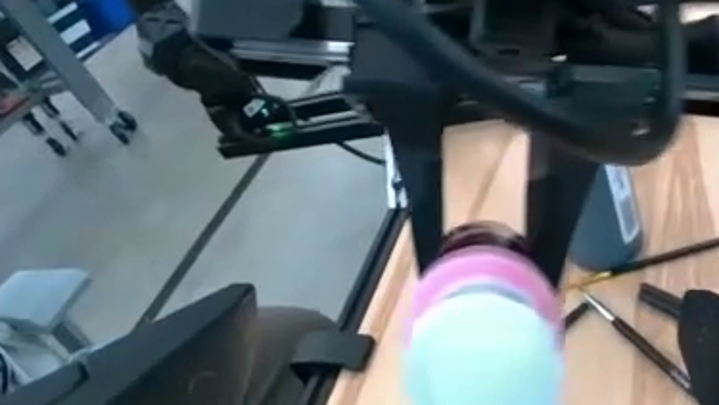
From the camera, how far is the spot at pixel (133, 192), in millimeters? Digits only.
2822
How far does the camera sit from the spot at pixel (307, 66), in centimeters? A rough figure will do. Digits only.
22
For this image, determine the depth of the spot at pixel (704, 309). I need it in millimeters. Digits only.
96
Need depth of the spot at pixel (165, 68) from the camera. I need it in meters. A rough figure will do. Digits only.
0.63
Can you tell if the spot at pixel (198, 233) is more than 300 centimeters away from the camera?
Nope
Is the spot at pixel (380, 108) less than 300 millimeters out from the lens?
Yep
